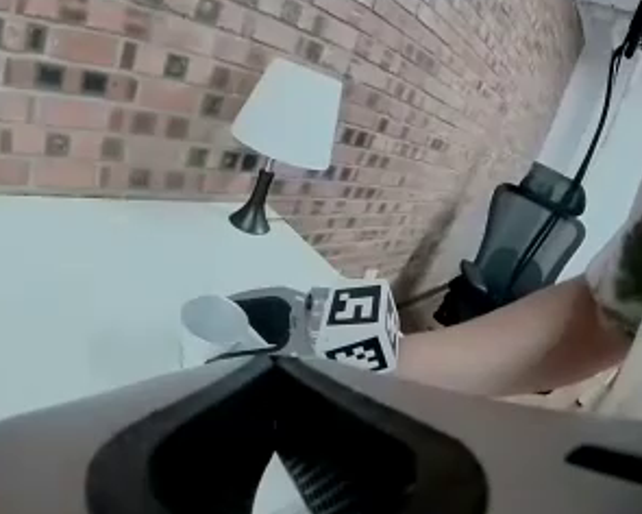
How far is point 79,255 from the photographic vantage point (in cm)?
42.1

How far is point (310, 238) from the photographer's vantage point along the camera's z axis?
1.103 m

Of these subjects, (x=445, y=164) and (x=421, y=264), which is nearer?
(x=445, y=164)

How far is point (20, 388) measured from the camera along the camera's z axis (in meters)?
0.243

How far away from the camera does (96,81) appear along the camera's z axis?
0.428m

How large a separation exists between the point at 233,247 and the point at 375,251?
0.942m

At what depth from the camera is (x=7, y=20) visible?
10.85 inches

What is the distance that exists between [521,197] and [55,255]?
1.720m

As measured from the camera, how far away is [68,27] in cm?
34.4

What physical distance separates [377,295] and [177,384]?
0.253 meters

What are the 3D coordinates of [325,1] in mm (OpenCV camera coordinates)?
(27, -569, 606)

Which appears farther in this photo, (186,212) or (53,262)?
(186,212)

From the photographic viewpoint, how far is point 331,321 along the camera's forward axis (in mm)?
315

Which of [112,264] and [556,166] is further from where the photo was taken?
[556,166]

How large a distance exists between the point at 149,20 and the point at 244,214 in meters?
0.433

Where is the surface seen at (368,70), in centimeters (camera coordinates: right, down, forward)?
(14.5, -50.6, 81.8)

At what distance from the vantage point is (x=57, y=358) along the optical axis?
0.292 m

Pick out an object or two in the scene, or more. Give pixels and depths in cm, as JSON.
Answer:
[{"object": "cup", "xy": [220, 327], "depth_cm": 36.4}]
